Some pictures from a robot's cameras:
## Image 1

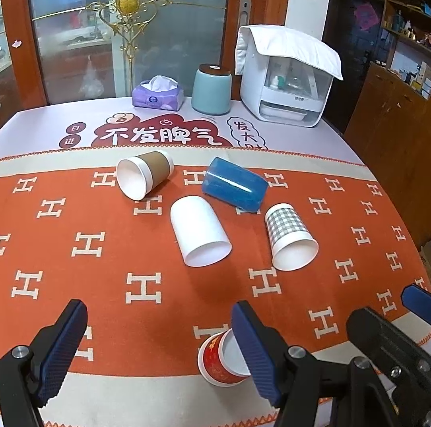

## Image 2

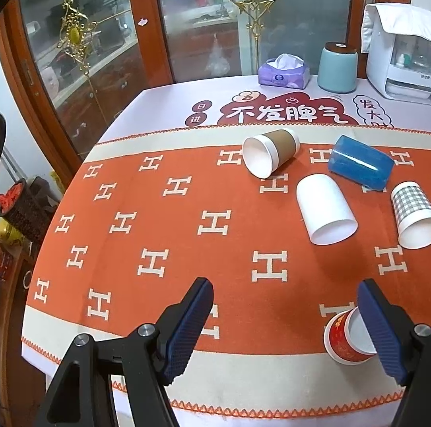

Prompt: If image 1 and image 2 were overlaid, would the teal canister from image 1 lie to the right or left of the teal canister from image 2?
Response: Left.

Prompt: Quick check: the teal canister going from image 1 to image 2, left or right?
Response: Right.

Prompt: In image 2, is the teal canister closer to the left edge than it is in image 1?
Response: No.

